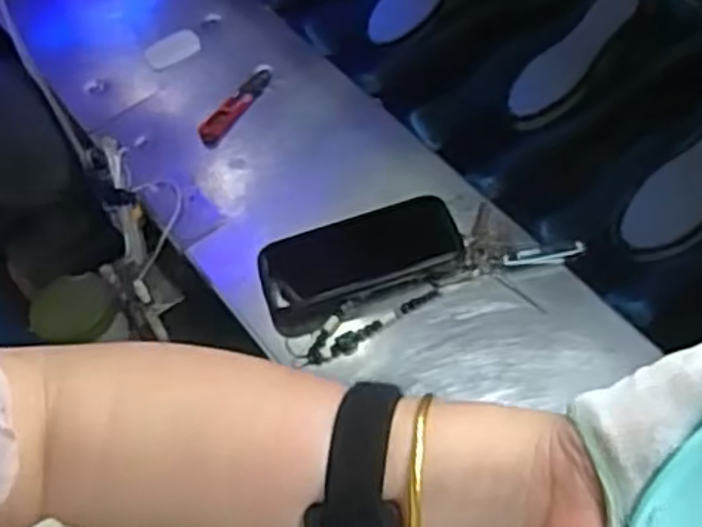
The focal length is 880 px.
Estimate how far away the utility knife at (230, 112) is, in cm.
87.0
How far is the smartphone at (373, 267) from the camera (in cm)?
73.5
